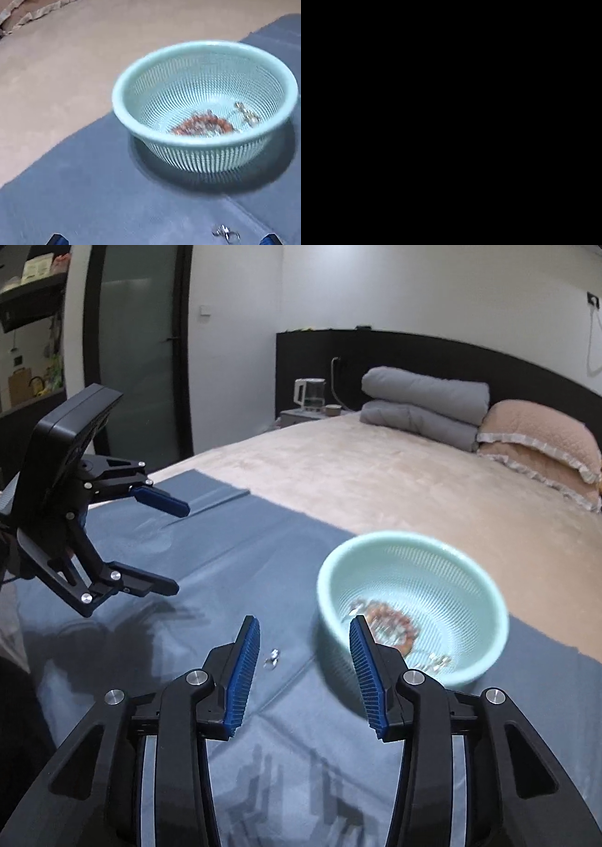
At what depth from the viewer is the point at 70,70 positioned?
57.8 cm

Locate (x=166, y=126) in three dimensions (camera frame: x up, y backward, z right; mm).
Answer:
(-5, -358, 21)

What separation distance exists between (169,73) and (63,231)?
239 mm

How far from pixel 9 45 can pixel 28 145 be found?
2.404 ft

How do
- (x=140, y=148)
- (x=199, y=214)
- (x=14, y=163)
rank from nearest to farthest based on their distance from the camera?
(x=199, y=214) < (x=140, y=148) < (x=14, y=163)

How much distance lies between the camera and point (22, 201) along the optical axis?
0.31m

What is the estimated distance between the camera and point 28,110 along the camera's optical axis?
0.49 meters

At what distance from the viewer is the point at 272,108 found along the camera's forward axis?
32.1cm

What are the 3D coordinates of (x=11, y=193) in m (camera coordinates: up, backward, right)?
(-0.089, -0.329, -0.189)

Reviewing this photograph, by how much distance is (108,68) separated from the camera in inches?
21.05

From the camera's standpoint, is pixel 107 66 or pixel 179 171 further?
pixel 107 66

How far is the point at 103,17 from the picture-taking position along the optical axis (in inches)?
33.27

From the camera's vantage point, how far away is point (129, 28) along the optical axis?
698mm

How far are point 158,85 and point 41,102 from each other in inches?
10.04

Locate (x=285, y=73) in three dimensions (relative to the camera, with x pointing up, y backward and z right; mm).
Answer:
(61, -291, 155)

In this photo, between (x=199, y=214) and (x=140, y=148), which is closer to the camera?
(x=199, y=214)

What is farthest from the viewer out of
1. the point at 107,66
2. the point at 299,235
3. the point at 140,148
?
the point at 107,66

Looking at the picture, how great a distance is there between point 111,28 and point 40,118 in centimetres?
38.3

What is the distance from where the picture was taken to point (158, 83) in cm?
36.4

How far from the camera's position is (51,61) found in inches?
25.79

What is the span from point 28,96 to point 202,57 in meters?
0.36

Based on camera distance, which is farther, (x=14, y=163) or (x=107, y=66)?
(x=107, y=66)

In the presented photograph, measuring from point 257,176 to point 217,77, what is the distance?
0.16 meters
